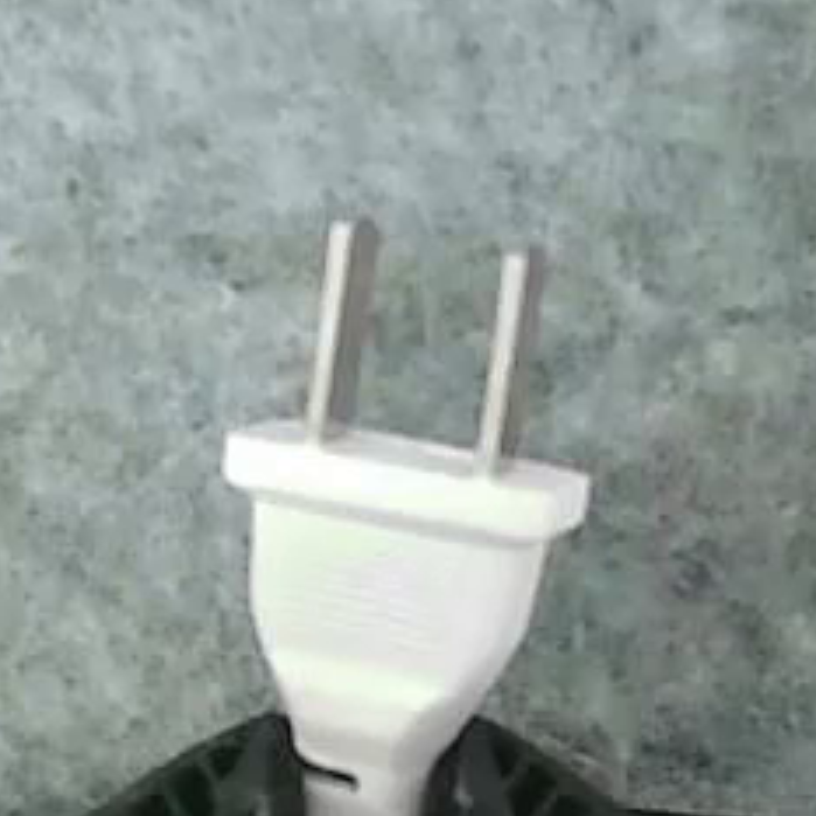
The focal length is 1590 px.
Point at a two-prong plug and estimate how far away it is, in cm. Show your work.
Location: (393, 555)
Opposite edges: (251, 535), (520, 644)
Size in pixels = √((520 - 251)² + (644 - 535)²) = 290 px
True size ≈ 2.1 cm
Depth = focal length × true size / size in pixels = 1590 × 2.1 / 290 = 11.5 cm
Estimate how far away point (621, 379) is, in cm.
14.0
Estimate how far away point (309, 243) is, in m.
0.14
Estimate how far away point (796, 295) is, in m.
0.14
